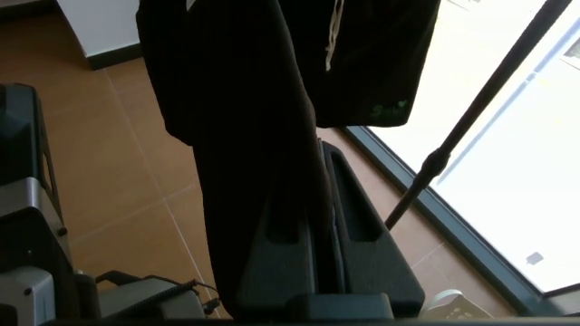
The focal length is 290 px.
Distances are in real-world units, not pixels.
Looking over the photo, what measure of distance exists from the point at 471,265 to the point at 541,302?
0.244m

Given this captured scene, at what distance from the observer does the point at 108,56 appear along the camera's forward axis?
1.739 meters

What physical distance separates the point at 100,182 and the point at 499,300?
177.8cm

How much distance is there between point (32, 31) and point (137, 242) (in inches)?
71.65

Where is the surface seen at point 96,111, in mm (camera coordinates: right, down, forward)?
(-1034, -285, 1559)

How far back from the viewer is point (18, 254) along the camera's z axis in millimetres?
353

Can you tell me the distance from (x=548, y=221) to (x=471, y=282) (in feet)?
1.229

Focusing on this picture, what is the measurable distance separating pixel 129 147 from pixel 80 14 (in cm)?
84.5

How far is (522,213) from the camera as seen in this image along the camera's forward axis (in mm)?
1158

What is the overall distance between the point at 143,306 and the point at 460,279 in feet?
3.939

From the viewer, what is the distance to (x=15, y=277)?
0.331m

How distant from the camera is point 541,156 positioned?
104.0 centimetres

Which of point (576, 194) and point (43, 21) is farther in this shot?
point (43, 21)

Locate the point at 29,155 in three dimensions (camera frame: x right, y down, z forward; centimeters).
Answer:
(-37.0, -1.3, 41.2)

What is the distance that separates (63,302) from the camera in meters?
0.338

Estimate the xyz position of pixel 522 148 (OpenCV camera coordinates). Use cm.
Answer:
(87.9, -5.9, 108.4)

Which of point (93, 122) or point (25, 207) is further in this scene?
point (93, 122)

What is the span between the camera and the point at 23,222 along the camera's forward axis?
36.4 cm

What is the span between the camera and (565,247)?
1064mm

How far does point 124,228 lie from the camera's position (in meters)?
1.191

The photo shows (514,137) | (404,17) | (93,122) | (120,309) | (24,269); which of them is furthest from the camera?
(93,122)

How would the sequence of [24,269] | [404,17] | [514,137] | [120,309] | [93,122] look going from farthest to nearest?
[93,122] > [514,137] > [120,309] > [404,17] > [24,269]

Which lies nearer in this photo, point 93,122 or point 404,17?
point 404,17
